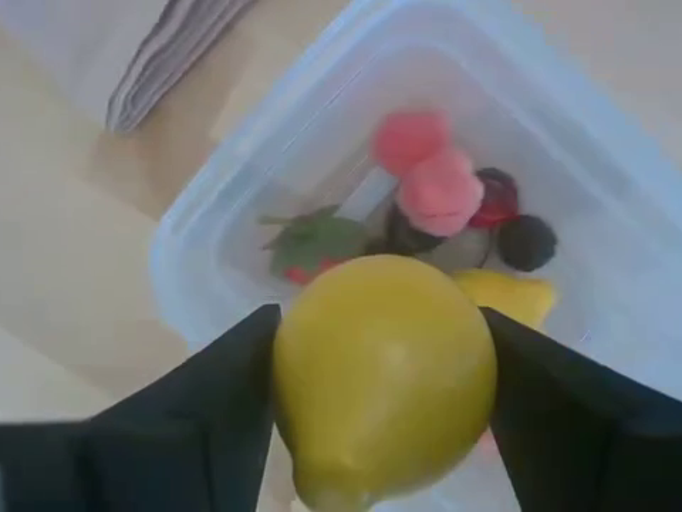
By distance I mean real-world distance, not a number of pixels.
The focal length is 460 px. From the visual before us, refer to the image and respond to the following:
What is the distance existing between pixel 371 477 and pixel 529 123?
0.527ft

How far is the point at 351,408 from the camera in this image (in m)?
0.074

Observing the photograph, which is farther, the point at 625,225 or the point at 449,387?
the point at 625,225

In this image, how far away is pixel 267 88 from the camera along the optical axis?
0.196m

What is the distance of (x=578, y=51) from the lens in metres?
0.174

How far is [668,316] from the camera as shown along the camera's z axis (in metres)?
0.189

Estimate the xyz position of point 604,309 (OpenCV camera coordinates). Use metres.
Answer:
(0.110, 0.022, 0.192)

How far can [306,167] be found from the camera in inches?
7.78

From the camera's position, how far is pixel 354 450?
0.071 metres

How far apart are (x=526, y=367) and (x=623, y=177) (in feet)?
0.461

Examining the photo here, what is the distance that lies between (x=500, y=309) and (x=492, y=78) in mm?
91

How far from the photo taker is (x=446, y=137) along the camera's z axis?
17.5 cm

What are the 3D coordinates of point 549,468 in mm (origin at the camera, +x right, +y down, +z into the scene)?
(34, 35, 74)

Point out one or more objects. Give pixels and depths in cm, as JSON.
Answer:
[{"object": "tub", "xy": [311, 157], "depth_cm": 19.7}]

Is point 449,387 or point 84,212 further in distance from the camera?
point 84,212

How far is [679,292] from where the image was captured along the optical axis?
0.187 metres

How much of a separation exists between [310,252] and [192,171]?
6.4 centimetres
